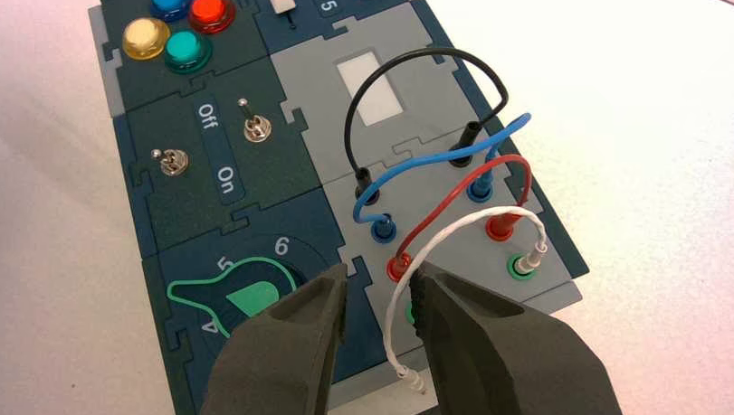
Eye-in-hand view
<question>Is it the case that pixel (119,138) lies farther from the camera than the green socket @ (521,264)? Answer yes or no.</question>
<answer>yes</answer>
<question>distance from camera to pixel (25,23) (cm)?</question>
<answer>38.6 centimeters, roughly.</answer>
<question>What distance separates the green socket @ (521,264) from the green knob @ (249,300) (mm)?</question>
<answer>Roughly 130 millimeters in a straight line.</answer>
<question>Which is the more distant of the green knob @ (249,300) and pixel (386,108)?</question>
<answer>Pixel (386,108) is further.</answer>
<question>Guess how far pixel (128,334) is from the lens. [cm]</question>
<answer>The depth is 28.1 centimeters.</answer>
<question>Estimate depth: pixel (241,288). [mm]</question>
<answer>About 179 millimeters from the camera.</answer>
